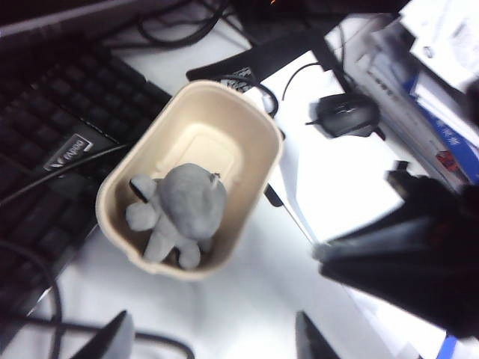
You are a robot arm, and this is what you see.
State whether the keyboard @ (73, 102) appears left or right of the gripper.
left

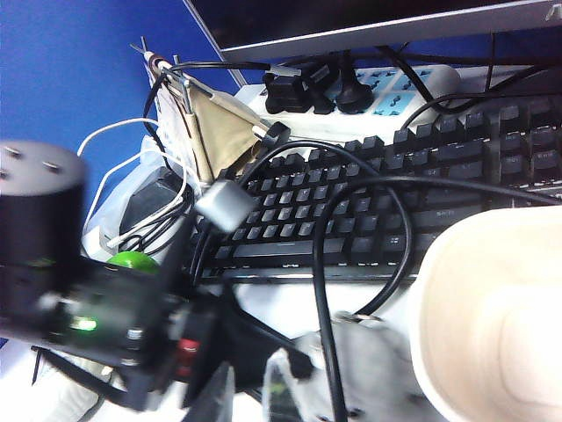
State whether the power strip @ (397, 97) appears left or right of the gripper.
right

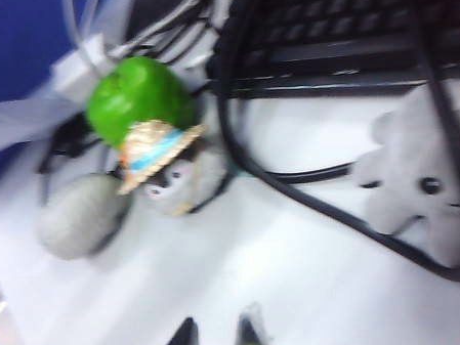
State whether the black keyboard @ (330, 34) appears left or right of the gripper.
right

